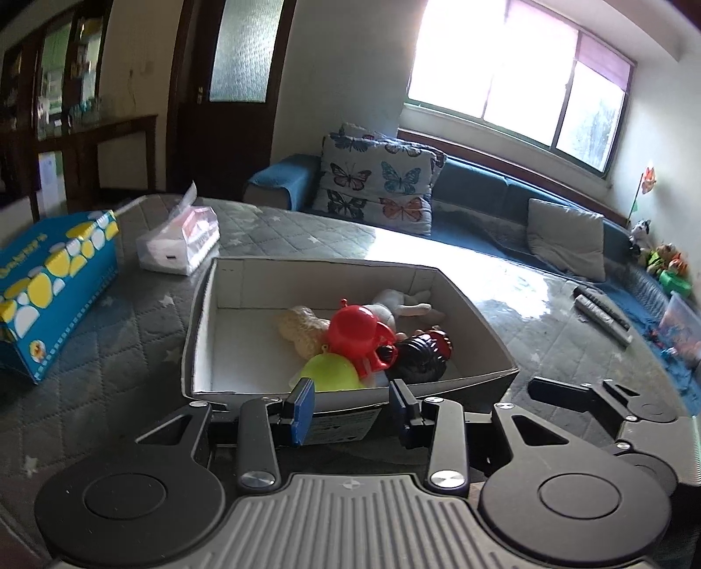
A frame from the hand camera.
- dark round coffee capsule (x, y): can't see any dark round coffee capsule
- nearer of the spot at (247, 188) and the spot at (170, 248): the spot at (170, 248)
- measured distance the spot at (408, 350) to the spot at (408, 457): 97mm
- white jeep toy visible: no
